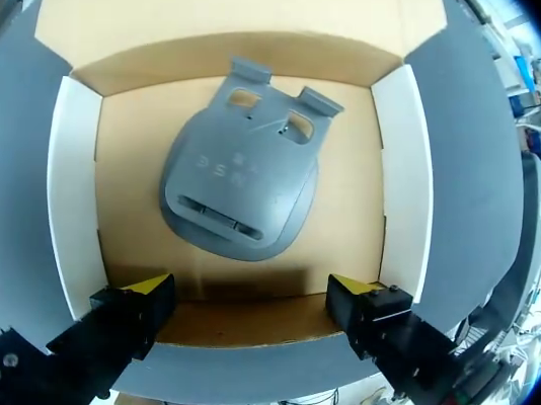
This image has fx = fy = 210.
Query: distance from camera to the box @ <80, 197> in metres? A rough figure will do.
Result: 0.10 meters
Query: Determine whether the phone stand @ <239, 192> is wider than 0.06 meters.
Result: yes
